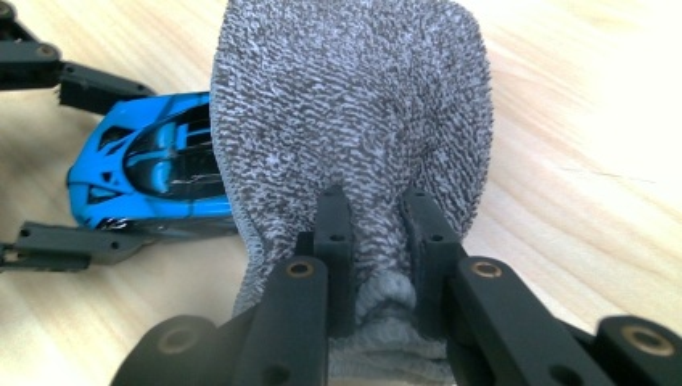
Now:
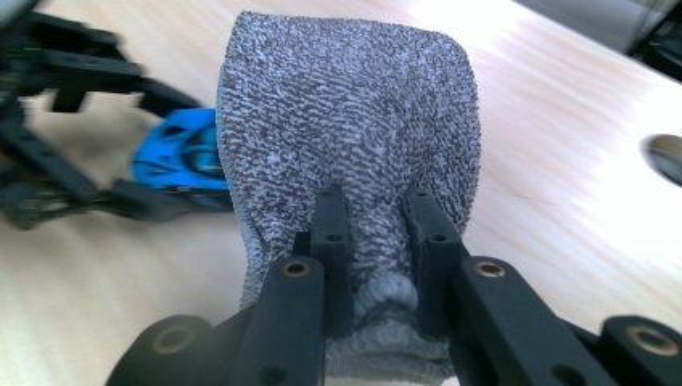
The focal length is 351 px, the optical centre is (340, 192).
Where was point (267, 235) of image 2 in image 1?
moved
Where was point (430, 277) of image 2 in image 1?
on the gripper
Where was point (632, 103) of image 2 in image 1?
out of view
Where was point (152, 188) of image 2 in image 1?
[90, 225]
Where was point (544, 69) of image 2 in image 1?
out of view
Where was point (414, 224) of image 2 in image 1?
on the gripper
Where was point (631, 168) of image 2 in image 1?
out of view
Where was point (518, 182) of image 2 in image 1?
[597, 152]
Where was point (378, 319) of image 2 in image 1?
moved
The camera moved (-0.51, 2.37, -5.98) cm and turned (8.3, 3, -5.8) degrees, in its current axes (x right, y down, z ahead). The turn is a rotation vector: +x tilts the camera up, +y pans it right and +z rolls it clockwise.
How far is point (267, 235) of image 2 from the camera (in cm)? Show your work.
In image 1: it moved, so can't triangulate
Depth by eye ≈ 9.4 cm
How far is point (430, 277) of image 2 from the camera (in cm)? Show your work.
In image 1: it moves with the camera, so can't triangulate
Depth by eye ≈ 7.4 cm
